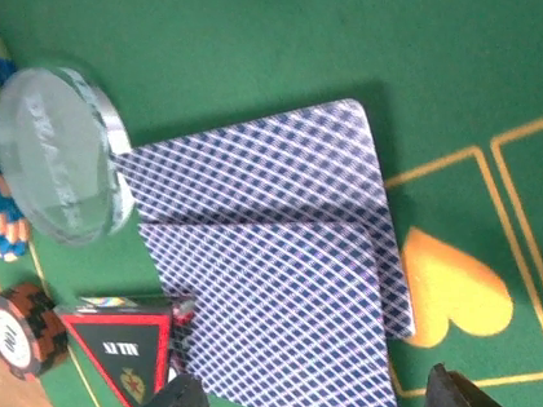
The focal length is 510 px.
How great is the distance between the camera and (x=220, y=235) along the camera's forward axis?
14.6cm

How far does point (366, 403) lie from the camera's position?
0.130 m

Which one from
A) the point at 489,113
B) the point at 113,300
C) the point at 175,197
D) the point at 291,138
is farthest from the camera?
the point at 113,300

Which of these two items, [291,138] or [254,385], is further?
[254,385]

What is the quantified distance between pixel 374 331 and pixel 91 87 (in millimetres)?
114

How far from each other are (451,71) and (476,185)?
2.5cm

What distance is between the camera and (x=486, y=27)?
0.099m

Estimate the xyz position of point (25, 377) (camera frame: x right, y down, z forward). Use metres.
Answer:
(-0.103, 0.074, 0.218)

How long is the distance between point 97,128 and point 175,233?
0.040 m

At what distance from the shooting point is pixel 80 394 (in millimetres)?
225

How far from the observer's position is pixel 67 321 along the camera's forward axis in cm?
19.3

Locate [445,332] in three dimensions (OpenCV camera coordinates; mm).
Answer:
(43, 32, 120)

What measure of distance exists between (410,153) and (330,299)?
43mm

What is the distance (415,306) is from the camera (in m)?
0.122

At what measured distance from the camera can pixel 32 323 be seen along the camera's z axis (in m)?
0.206

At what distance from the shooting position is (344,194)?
0.401 feet

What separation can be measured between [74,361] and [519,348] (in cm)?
18.1

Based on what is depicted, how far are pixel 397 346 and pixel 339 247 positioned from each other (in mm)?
31

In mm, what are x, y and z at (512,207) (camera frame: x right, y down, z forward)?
(51, 1, 104)

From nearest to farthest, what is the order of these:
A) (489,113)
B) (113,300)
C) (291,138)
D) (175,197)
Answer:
(489,113)
(291,138)
(175,197)
(113,300)

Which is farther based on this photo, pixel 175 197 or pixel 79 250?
pixel 79 250

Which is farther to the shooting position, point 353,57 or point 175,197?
point 175,197

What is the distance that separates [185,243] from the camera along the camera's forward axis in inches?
6.17
